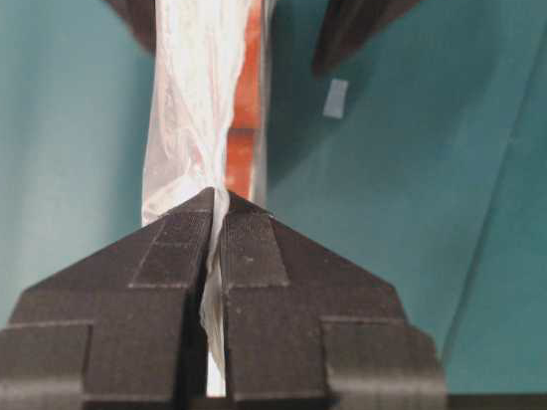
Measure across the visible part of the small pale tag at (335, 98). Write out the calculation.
Physical size ≈ 1.9 cm
Edge pixels: (332, 119), (339, 78)
Apparent size = √((339 − 332)² + (119 − 78)²) = 42 px
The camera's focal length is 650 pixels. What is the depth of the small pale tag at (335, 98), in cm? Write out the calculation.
Distance = focal length × physical size ÷ apparent size = 650 × 1.9 ÷ 42 = 29.4 cm
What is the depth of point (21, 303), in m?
0.09
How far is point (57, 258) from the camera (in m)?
0.34
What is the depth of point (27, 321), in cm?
8.1
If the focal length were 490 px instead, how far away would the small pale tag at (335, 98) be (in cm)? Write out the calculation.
Distance = focal length × physical size ÷ apparent size = 490 × 1.9 ÷ 42 = 22.2 cm
